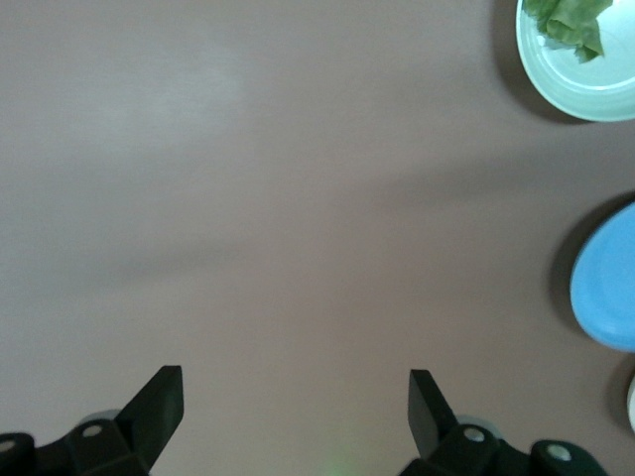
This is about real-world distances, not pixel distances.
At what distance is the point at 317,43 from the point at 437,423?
366 mm

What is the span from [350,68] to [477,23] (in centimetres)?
12.8

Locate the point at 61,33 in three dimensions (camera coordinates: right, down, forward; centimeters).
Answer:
(-26.1, -21.0, 38.4)

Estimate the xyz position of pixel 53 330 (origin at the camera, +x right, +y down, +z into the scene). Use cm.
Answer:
(-34.7, 11.5, 49.4)

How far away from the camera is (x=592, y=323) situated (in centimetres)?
42.9

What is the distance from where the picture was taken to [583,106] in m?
0.372

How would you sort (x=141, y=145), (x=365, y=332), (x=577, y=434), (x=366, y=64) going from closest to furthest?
(x=366, y=64), (x=141, y=145), (x=365, y=332), (x=577, y=434)

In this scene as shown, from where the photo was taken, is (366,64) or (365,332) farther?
(365,332)

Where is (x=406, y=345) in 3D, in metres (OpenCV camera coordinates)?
(0.106, 0.127, 0.474)

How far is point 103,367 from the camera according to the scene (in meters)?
0.506

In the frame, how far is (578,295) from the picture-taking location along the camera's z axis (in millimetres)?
422

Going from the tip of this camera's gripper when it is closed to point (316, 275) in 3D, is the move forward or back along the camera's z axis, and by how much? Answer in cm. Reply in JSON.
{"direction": "forward", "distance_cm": 28.7}

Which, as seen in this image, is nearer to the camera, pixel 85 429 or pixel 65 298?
pixel 85 429

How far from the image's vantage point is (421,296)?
454 millimetres

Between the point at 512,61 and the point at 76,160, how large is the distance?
47.2 centimetres

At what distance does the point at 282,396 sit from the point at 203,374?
10.7cm

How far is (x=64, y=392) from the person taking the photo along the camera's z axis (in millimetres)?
522

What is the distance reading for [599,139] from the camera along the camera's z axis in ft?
1.283

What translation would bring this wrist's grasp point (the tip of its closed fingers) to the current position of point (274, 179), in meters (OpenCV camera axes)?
(-0.040, -0.130, 0.256)

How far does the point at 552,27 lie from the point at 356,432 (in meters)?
0.518

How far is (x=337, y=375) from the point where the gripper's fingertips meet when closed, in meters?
0.346

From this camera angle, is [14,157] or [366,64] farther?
[14,157]

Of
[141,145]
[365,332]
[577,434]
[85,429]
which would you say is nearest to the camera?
[85,429]

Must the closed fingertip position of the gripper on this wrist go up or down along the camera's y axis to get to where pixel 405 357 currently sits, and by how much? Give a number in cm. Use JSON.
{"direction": "down", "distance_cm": 8.1}

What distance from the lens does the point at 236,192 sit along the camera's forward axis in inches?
16.83

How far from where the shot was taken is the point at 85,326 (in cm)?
48.9

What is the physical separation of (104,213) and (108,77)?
14.9 centimetres
